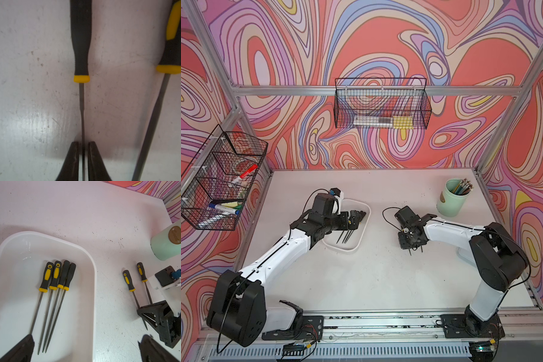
- How much more must the gripper move forward for its fingers to be level with the storage box at (92,283)?
[a] 24.0 cm
[b] 13.8 cm
- [b] 13.8 cm
- Do you need to move left to be aligned with the storage box at (92,283)?
[a] No
[b] Yes
- [a] No
